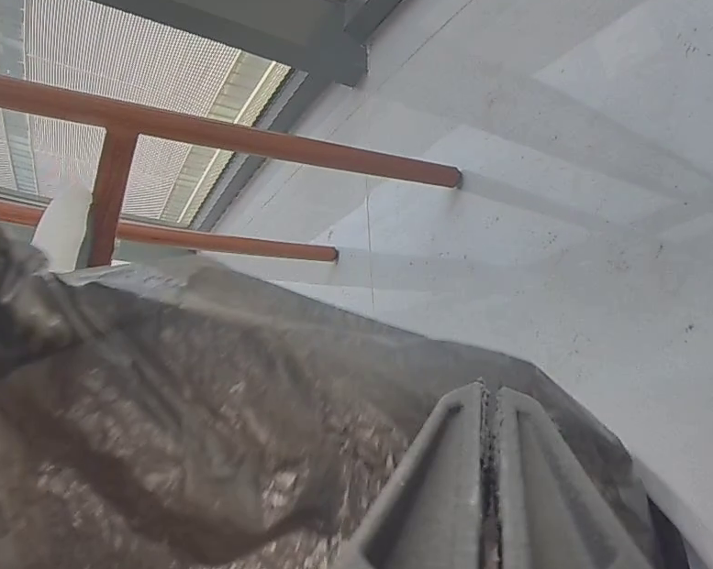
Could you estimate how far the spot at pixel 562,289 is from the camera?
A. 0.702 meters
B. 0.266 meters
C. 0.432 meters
C

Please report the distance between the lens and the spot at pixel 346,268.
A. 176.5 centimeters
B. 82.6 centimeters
B

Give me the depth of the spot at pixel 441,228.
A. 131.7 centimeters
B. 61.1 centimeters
B

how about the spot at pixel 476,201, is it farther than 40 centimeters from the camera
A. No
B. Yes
B

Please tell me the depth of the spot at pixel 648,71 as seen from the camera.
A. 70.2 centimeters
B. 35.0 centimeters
B

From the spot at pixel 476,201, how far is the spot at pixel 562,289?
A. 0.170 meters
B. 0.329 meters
A

